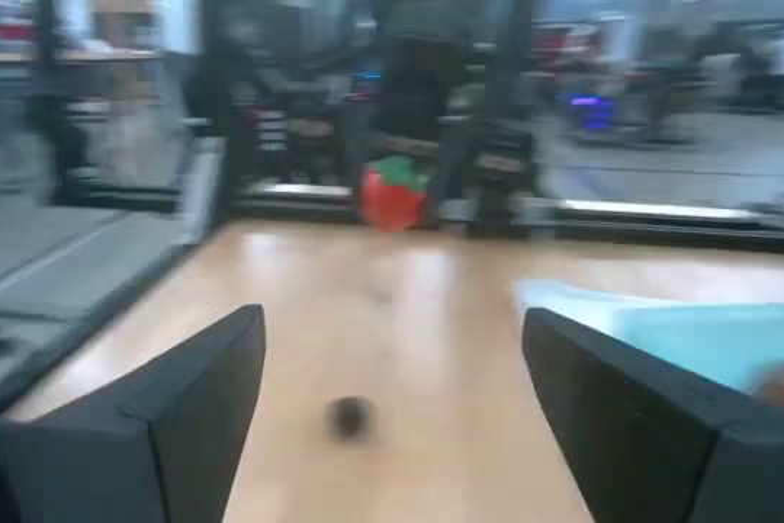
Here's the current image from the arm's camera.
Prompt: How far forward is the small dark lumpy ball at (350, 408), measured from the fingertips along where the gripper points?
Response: 0.131 metres

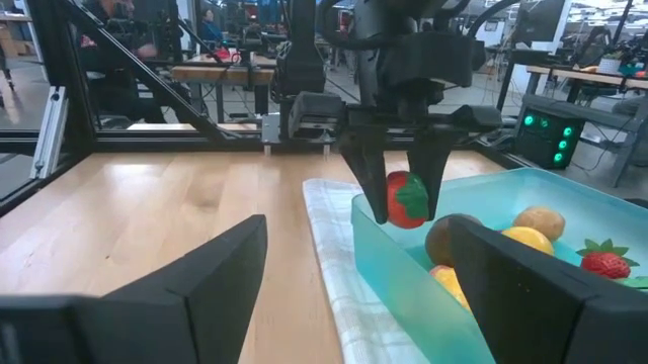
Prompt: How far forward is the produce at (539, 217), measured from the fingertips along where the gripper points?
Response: 0.204 metres

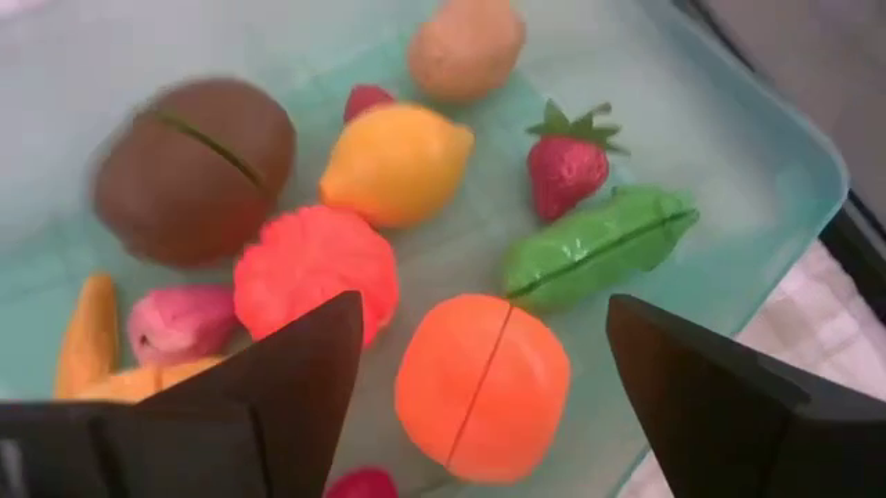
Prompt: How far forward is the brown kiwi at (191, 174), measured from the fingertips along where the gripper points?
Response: 0.029 metres

